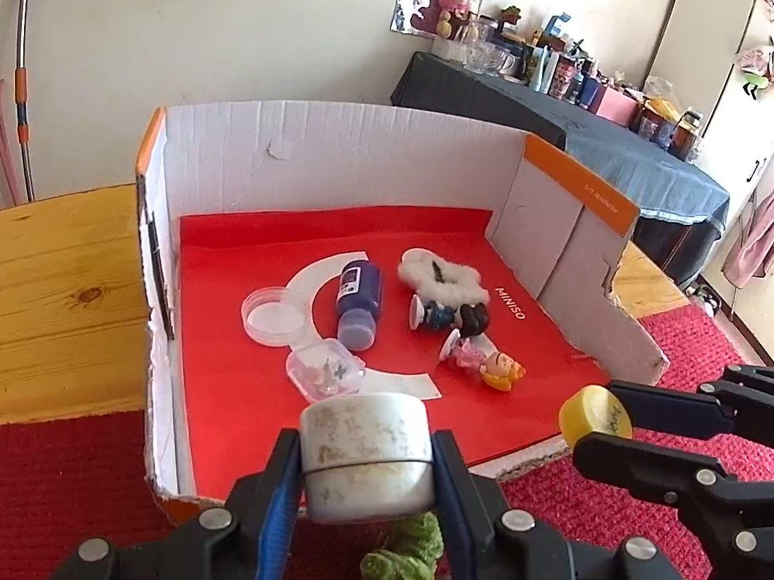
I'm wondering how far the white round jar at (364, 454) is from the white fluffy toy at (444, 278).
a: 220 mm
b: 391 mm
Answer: a
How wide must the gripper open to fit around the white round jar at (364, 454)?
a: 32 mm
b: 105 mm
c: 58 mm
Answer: a
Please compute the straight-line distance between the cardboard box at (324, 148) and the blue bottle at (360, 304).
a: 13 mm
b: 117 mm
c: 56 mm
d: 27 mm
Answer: b
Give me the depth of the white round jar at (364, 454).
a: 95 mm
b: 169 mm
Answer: a
